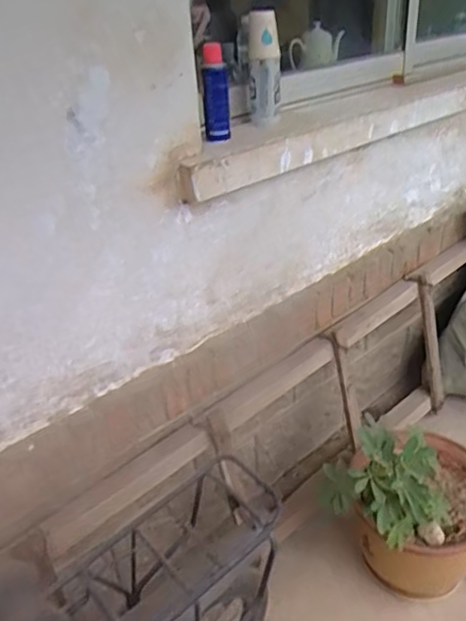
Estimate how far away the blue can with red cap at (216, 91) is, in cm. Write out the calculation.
Endpoints: (213, 41), (218, 141)
Physical size ≈ 20.1 cm
Size in the image = √((218 - 213)² + (141 - 41)²) = 100 px
Focal length ≈ 540 px
Depth = focal length × physical size / size in the image = 540 × 20.1 / 100 = 108.5 cm
